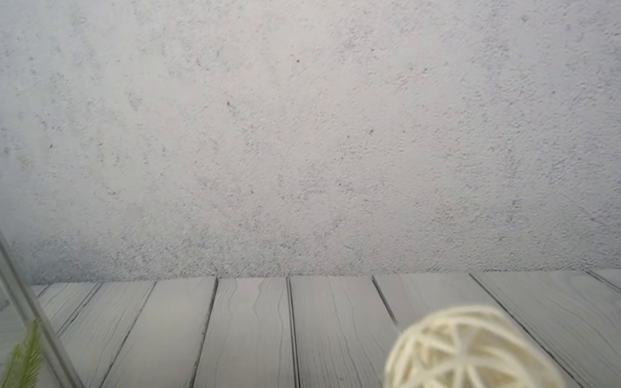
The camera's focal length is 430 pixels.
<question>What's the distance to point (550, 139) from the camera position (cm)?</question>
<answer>Depth: 45.0 centimeters.</answer>
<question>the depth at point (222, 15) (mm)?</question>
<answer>Point (222, 15) sits about 503 millimeters away.</answer>
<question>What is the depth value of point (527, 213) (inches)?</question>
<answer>Roughly 19.3 inches from the viewpoint.</answer>
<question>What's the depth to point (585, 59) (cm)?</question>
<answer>It's about 41.2 centimeters away.</answer>
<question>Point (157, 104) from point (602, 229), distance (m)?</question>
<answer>I get 0.551 meters.</answer>
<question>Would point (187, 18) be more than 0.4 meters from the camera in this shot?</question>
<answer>Yes.</answer>
